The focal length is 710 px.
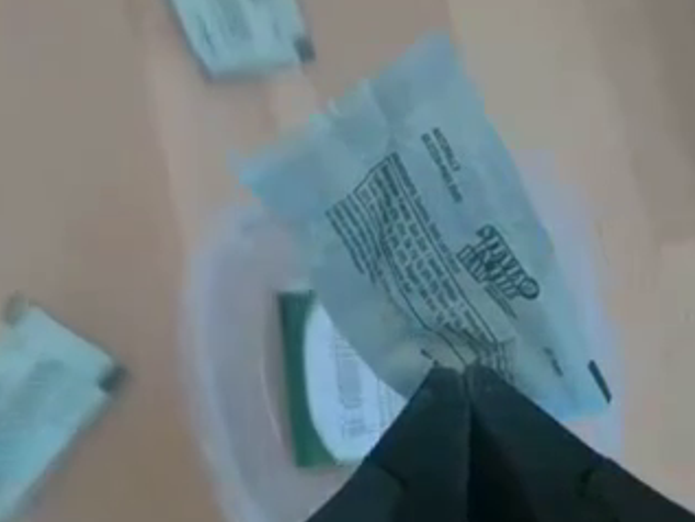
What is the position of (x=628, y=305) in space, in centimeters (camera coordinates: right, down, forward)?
(8.4, 1.3, 20.8)

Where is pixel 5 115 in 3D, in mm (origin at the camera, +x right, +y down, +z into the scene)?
(-89, -38, 192)

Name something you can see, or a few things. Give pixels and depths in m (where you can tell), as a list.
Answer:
- bin (244,413): 0.187 m
- silvery printed packet (428,237)

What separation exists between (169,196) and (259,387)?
56 millimetres

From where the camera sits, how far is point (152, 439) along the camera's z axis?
18.2 centimetres

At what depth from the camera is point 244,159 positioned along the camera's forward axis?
19.9 cm

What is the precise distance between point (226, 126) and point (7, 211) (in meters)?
0.061

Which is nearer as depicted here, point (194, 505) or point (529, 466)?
point (529, 466)

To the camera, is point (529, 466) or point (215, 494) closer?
point (529, 466)

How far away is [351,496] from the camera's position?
2.53 inches

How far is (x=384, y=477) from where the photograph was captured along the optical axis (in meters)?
0.068

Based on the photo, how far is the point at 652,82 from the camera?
0.223m

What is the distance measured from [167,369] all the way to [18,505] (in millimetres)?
48

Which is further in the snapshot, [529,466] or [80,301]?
[80,301]

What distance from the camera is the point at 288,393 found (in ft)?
0.619

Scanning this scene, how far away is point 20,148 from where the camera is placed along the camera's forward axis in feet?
0.626

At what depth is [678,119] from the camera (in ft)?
0.728

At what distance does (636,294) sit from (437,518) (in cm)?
16.9
